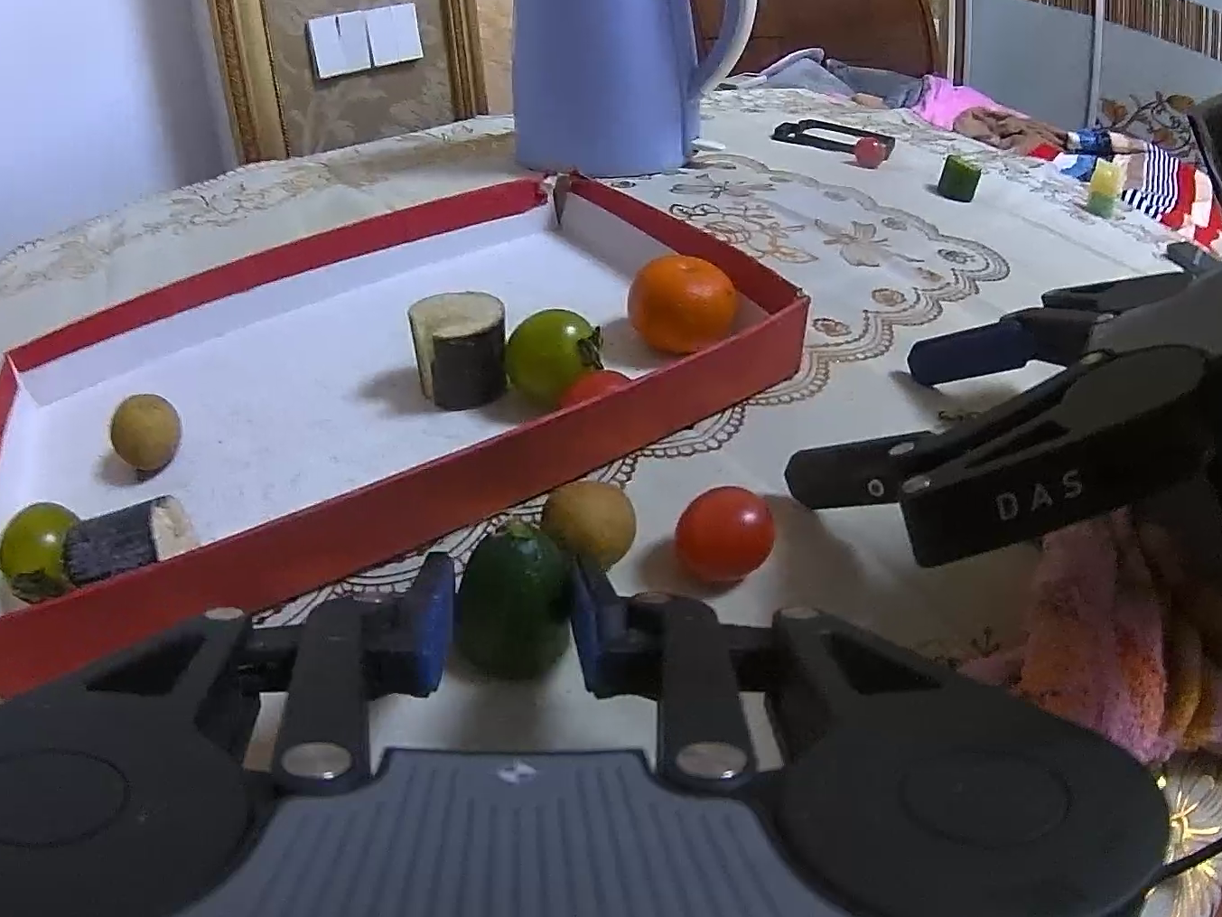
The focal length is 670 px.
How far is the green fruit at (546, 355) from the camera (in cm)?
23.9
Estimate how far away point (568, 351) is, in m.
0.228
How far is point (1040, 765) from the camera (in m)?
0.046
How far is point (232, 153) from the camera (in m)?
0.809
